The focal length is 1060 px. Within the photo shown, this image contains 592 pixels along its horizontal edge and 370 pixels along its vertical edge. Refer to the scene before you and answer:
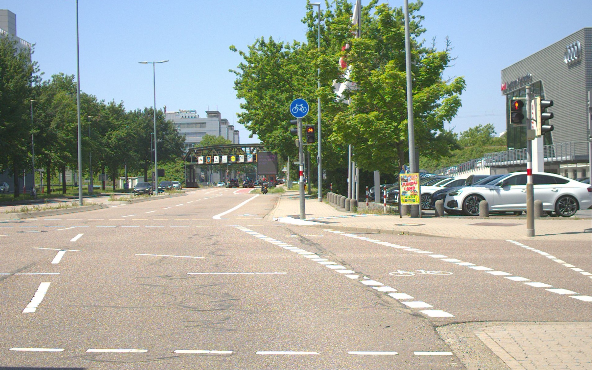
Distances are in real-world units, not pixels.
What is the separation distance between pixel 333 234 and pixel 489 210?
610 centimetres

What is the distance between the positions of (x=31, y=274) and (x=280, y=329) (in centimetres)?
619

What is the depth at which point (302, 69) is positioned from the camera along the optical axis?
211 feet

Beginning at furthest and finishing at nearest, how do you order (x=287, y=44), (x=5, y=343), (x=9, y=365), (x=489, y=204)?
(x=287, y=44) > (x=489, y=204) > (x=5, y=343) > (x=9, y=365)

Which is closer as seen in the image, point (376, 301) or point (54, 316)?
point (54, 316)

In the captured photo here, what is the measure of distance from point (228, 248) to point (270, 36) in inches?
1826

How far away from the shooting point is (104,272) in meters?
15.2

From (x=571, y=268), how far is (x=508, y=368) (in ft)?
25.6

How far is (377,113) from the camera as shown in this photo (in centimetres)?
3596

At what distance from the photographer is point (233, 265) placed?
16.2 metres

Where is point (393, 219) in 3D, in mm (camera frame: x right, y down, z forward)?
(2729, 1050, 28989)

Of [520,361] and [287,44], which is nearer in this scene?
[520,361]

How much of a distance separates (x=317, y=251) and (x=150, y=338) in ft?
31.9

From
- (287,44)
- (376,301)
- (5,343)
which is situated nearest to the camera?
(5,343)

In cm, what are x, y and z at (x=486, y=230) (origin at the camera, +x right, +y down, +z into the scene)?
(452, 115, 2483)

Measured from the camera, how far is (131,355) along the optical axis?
27.7 feet

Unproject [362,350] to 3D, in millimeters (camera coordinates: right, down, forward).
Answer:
(571, 1401, 8787)

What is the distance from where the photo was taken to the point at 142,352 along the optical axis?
28.4ft

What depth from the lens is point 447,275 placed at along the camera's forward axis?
14.6 metres

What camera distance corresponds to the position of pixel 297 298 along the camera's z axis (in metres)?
12.2

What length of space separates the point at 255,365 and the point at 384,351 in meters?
1.18

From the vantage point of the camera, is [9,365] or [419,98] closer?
[9,365]

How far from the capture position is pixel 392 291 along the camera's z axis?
42.0ft
